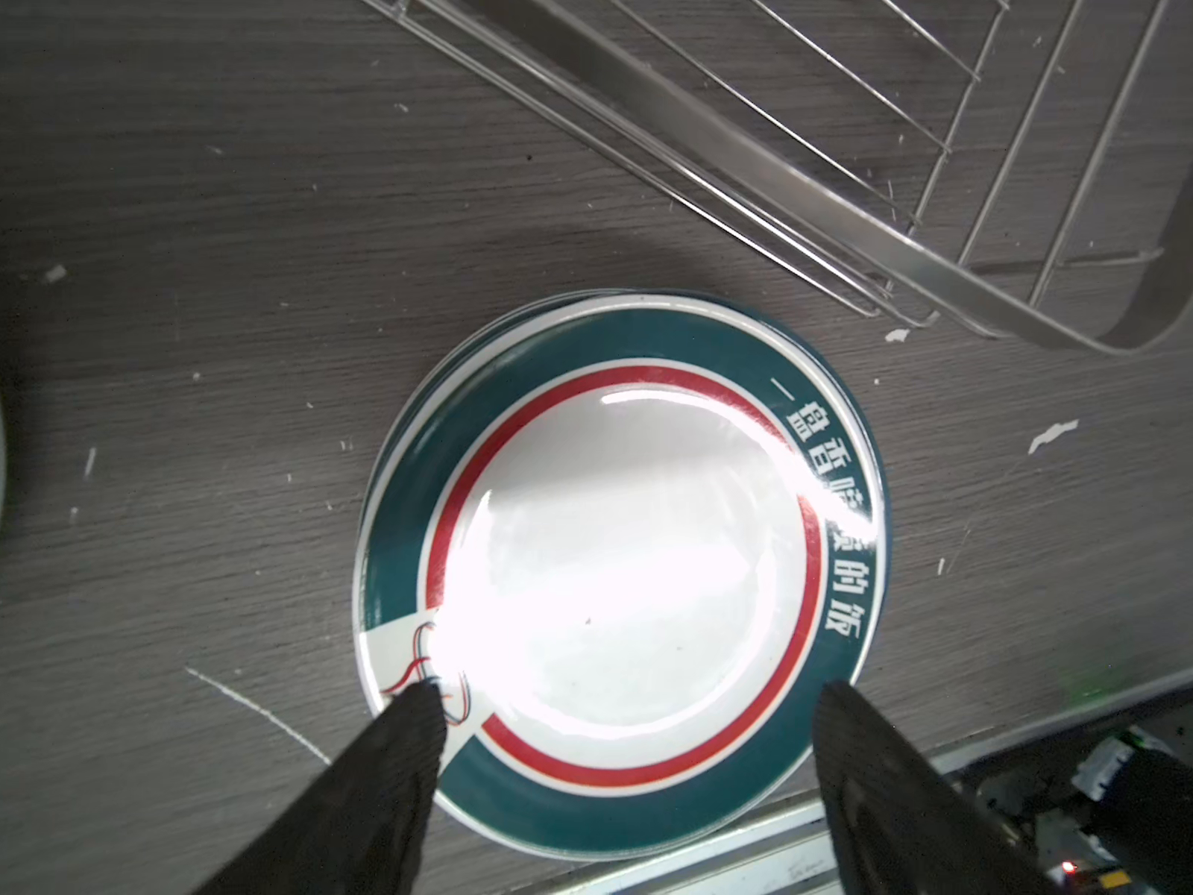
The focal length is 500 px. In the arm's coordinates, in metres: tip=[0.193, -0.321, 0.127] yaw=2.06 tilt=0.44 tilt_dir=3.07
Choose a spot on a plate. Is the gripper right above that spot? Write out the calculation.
Plate: pixel (621, 557)
Where the gripper would land: (558, 560)
Gap right in the picture ≈ 0.023 m
Gap up in the picture ≈ -0.001 m
Picture right, in the arm's axes = (cos(yaw), sin(yaw)) = (cos(2.06), sin(2.06)) = (-0.470, 0.883)
Picture up, in the arm's axes = (-sin(yaw), cos(yaw)) = (-0.883, -0.470)
Move = gap right × picture right + gap up × picture up = 0.023 × (-0.470, 0.883) + (-0.001) × (-0.883, -0.470) = (-0.010, 0.021) m
New position = tip + move = (0.193, -0.321) + (-0.010, 0.021) = (0.183, -0.300) m
Length of the move = √((-0.010)² + 0.021²) = 0.023 m
Lined up (within 0.02 m)? 0.023 ≥ 0.02, so no
